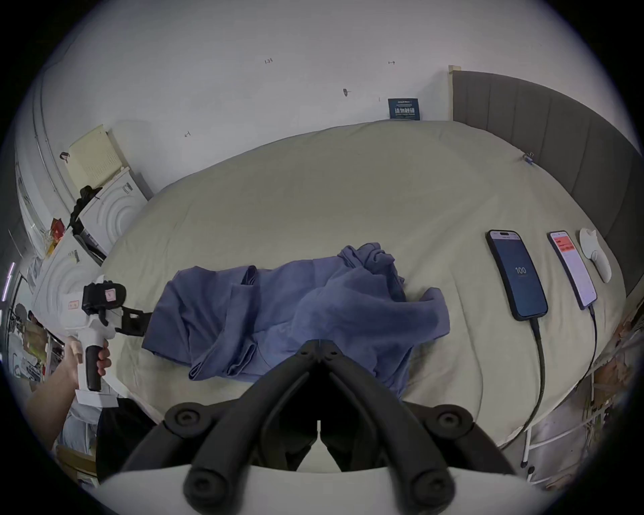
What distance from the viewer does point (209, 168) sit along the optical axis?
938 millimetres

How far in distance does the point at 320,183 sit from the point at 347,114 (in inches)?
29.33

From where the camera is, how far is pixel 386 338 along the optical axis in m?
0.134

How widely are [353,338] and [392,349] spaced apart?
0.032 m

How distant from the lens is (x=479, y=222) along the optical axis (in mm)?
242

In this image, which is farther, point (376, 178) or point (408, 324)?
point (376, 178)

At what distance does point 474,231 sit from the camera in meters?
0.234

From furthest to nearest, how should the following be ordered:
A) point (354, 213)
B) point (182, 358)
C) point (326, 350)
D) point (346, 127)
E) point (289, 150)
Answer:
point (346, 127) > point (289, 150) > point (354, 213) > point (182, 358) > point (326, 350)

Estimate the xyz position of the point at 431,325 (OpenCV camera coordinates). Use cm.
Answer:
(9.0, 5.6, 13.5)

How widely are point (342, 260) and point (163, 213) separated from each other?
848 mm

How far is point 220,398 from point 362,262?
0.771ft

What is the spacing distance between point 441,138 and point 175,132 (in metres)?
1.445

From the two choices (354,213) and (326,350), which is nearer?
(326,350)

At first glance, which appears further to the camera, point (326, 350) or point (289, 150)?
point (289, 150)

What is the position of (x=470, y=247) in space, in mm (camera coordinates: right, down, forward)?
(215, -16, 222)

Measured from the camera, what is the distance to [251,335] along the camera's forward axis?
19.8 cm

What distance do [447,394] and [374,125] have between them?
95.5 cm

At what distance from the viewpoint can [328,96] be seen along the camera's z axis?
0.754m

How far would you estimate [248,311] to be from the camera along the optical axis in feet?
0.674

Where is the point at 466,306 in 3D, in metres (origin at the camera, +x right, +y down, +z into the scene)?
(0.169, 0.057, 0.177)

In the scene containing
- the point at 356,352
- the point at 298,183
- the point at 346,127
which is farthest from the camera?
the point at 346,127

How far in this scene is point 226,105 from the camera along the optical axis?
2.442 ft

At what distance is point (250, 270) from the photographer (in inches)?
9.78
